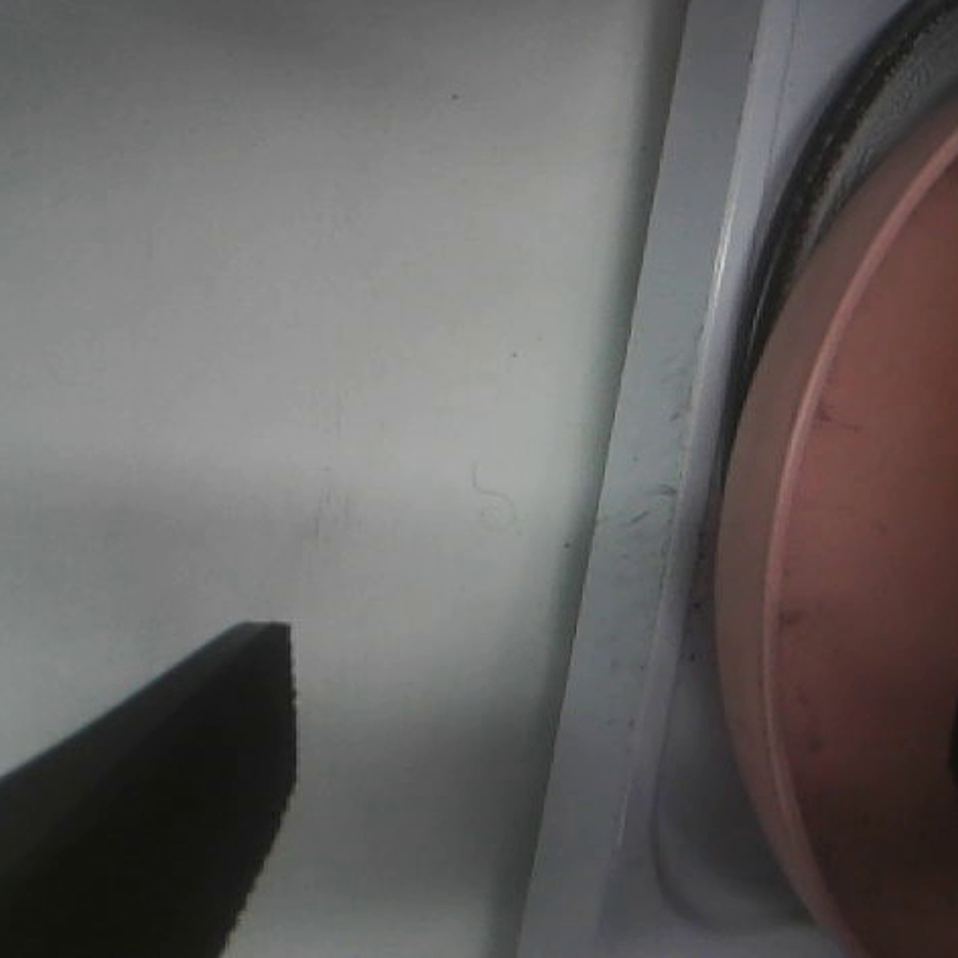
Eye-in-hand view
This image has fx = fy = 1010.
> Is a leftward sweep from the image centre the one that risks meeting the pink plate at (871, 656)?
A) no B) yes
A
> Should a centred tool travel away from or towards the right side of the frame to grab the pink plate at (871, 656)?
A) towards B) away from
A
